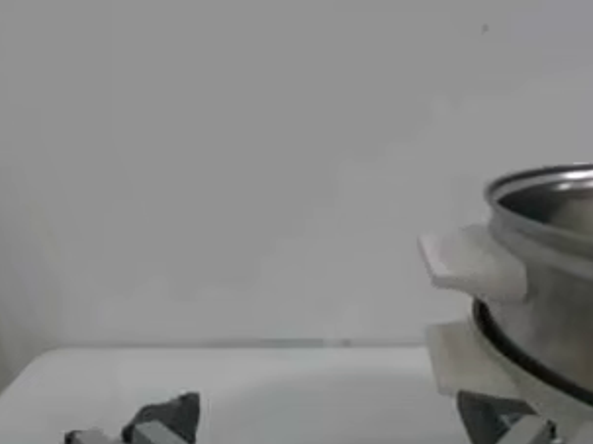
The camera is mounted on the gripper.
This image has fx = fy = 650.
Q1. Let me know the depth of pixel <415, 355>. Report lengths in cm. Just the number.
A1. 66.2

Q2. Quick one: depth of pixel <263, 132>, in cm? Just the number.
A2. 64.5

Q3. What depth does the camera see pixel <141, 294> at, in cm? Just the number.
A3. 68.7

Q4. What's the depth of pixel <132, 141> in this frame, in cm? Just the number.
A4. 65.2

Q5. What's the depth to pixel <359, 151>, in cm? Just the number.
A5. 64.5

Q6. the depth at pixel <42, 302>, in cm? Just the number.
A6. 69.2

